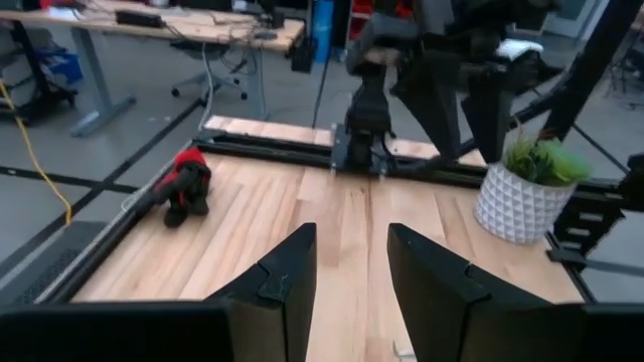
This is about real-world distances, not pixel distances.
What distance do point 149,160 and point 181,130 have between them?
45.0 centimetres

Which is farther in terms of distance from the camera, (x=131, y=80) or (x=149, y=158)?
(x=131, y=80)

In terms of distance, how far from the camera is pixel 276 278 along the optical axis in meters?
0.068

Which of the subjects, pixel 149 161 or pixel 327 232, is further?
pixel 149 161

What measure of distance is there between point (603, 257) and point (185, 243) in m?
2.200

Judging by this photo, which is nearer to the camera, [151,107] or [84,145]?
[84,145]

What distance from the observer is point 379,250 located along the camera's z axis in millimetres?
540

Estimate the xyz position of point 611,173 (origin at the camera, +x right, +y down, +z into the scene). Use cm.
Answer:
(230.1, -8.4, 258.4)

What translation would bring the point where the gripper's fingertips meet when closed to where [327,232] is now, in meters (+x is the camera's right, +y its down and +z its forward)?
(-0.005, 0.065, 0.455)

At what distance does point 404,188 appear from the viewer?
27.21 inches

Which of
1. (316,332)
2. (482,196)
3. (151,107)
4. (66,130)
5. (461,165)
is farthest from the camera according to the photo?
(151,107)

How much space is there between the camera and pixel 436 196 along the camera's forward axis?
0.678 meters

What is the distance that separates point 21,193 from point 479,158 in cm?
229.1

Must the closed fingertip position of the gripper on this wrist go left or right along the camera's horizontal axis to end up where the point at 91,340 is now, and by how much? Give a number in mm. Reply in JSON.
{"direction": "left", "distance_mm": 36}

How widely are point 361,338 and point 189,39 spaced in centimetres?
192.6

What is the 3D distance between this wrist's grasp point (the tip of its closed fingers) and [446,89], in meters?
0.175

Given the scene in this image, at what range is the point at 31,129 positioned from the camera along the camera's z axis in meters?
2.321

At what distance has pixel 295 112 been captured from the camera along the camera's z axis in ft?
9.694

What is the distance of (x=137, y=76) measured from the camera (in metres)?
3.280

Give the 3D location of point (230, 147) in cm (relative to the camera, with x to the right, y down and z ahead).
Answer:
(-21.2, -8.3, 73.6)

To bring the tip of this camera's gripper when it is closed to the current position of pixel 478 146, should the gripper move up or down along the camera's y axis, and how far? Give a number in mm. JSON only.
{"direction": "up", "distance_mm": 50}

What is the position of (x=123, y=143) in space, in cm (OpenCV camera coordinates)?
(-144.4, -29.2, 231.7)

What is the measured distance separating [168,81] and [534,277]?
3.514 meters

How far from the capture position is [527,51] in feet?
0.861

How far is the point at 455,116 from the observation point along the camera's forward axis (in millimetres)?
239

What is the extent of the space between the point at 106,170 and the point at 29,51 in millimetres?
1127

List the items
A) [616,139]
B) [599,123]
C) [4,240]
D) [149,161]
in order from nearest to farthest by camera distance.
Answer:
1. [4,240]
2. [149,161]
3. [616,139]
4. [599,123]
